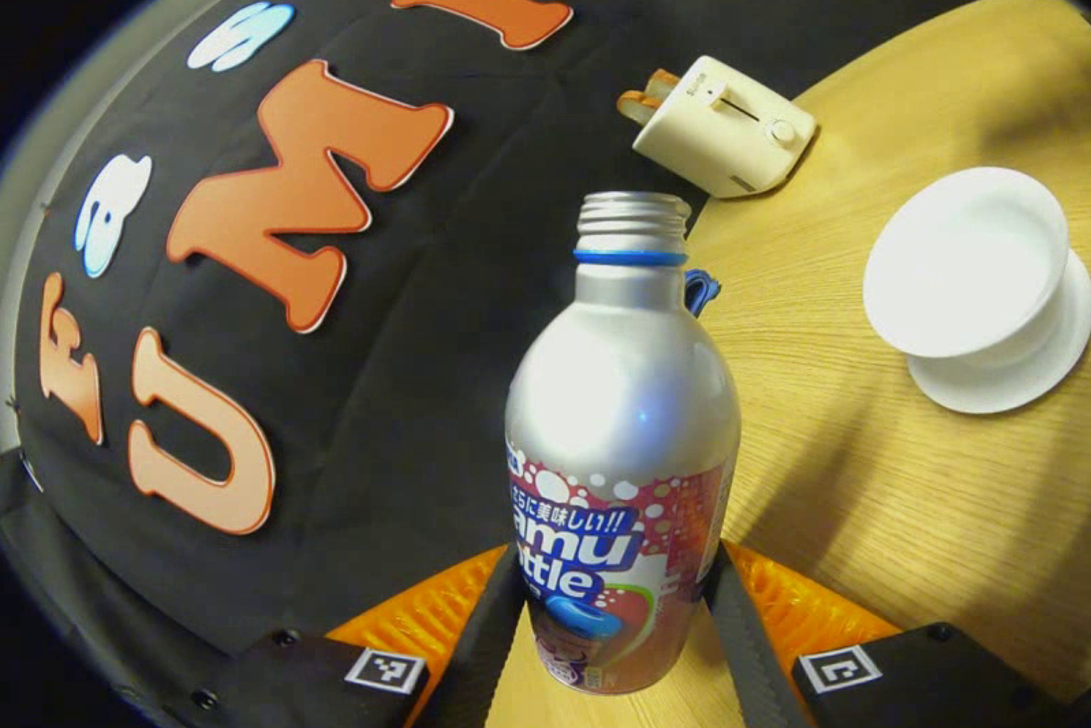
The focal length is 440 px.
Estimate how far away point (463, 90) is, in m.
0.45
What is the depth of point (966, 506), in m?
0.10
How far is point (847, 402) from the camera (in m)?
0.19
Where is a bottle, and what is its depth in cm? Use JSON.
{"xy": [619, 396], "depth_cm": 8.9}
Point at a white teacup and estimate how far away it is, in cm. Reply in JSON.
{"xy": [976, 277], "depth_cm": 9.2}
